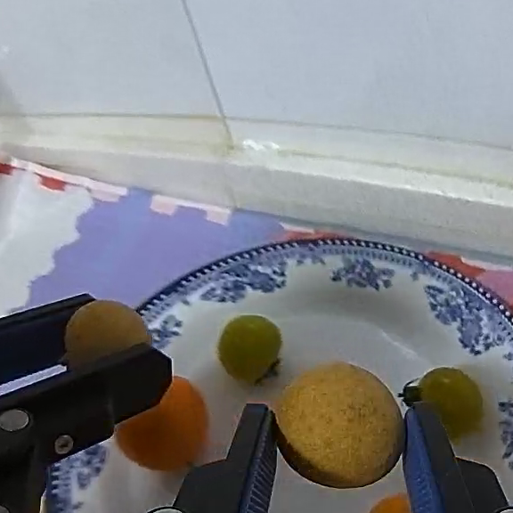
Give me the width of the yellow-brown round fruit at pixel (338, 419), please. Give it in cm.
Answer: 2.5 cm
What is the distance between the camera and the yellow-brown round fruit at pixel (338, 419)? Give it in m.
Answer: 0.104 m
